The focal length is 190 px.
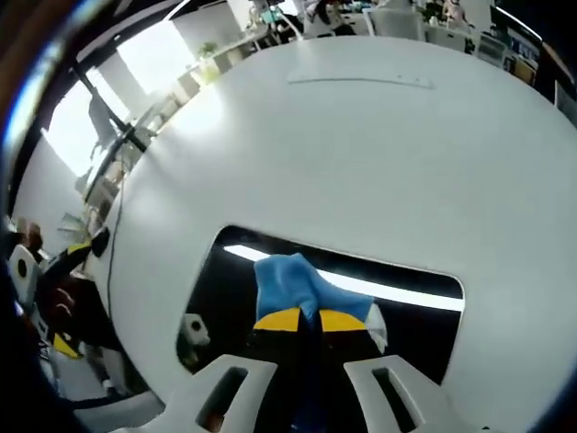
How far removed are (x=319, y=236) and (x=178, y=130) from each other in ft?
1.607

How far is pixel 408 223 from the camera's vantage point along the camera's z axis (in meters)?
0.137

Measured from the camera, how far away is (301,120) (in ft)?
0.813

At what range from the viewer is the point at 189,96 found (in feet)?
11.025

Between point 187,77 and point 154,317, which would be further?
point 187,77

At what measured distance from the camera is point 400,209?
0.476 feet

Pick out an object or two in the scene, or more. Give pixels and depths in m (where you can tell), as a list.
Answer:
- mirror (419, 315)
- blue cloth (290, 283): 0.114 m

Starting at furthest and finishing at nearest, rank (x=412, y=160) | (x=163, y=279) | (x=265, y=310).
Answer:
(x=163, y=279) → (x=412, y=160) → (x=265, y=310)

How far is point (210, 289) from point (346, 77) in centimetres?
40.1

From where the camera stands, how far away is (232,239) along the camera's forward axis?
17.9cm

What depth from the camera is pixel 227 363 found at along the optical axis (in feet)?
0.174

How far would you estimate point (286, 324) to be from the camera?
8.5 cm

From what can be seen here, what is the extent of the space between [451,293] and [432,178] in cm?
10.9

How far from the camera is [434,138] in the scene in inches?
6.56

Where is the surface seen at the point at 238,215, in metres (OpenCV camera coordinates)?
(-0.052, -0.001, 0.198)

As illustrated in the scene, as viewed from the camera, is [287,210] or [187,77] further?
[187,77]

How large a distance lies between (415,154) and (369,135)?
5.8 cm

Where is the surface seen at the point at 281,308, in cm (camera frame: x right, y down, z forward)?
(-0.5, 5.7, 11.1)
